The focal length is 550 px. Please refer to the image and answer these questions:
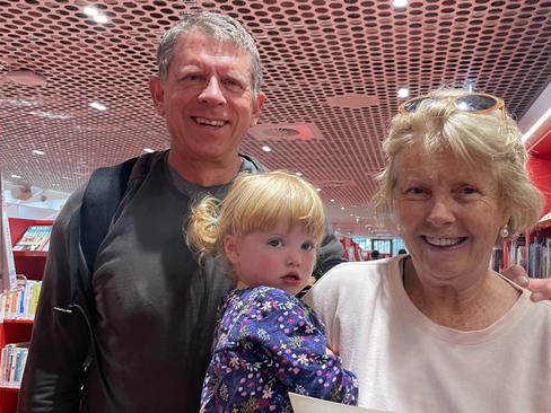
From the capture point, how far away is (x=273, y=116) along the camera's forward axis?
21.9 ft

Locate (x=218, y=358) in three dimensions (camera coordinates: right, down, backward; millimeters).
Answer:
(-132, 354, -1287)

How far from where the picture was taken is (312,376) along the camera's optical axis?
124 centimetres

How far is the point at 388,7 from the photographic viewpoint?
368 cm

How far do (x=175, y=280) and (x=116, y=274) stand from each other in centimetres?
16

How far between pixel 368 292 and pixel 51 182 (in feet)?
45.0

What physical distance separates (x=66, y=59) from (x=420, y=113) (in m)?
4.60

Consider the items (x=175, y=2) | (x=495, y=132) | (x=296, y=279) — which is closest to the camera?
(x=495, y=132)

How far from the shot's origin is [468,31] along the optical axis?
400 centimetres

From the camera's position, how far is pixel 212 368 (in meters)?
1.31

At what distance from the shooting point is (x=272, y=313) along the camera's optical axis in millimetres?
1305

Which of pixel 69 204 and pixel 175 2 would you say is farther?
pixel 175 2

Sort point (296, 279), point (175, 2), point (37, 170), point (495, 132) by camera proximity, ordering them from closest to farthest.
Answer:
point (495, 132) < point (296, 279) < point (175, 2) < point (37, 170)

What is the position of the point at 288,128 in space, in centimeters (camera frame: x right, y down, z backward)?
(17, -102, -716)

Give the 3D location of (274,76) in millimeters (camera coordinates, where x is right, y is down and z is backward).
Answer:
(-4, -1248, -5252)

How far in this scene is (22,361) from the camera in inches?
213

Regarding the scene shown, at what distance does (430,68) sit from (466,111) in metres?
3.86

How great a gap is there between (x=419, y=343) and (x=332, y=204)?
15.1 meters

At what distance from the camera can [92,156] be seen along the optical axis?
9964 mm

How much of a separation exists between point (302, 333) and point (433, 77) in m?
4.36

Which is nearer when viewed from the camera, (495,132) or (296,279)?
(495,132)

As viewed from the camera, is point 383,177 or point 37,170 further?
point 37,170

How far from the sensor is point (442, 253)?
1.23m
